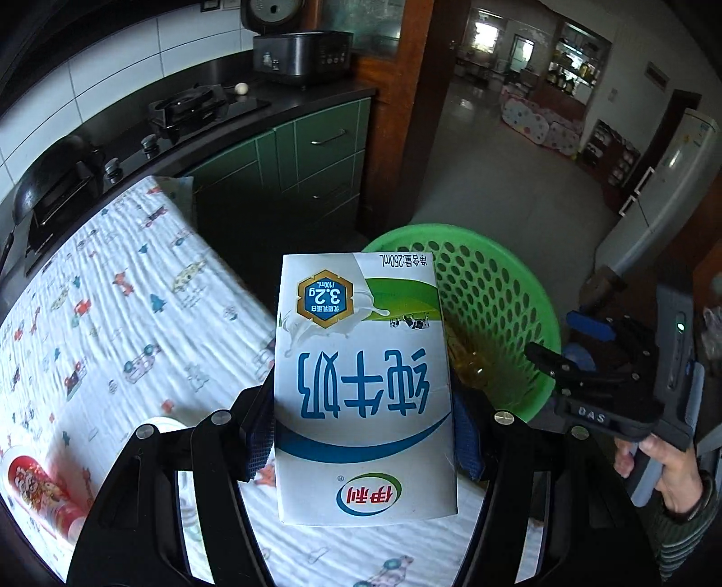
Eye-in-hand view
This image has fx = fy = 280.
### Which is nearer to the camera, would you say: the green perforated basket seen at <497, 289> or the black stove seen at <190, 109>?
The green perforated basket

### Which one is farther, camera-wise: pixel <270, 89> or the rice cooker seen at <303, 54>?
Pixel <270, 89>

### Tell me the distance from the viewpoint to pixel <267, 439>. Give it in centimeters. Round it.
9 cm

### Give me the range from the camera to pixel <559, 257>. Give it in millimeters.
1521 mm

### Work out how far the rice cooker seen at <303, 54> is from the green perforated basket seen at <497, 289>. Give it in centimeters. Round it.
80 cm

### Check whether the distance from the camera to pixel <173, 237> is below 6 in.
No

